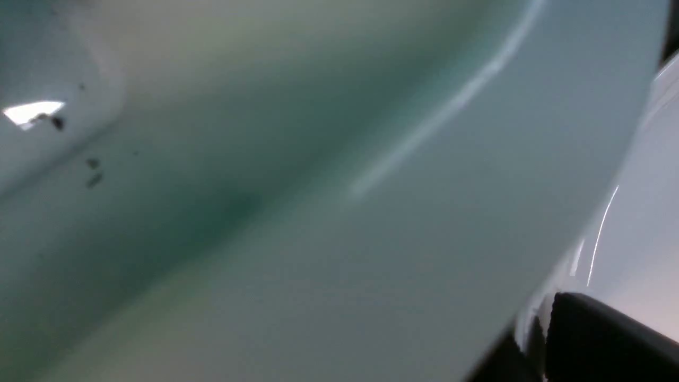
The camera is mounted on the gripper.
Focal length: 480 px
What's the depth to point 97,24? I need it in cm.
10.3 cm from the camera.
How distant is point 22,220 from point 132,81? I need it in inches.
Roughly 1.5 in.
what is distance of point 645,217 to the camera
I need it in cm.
15.0 cm, roughly.
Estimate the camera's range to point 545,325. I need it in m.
0.113 m from the camera.
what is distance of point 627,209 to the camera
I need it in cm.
It's 14.8 cm away.
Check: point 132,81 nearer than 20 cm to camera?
yes
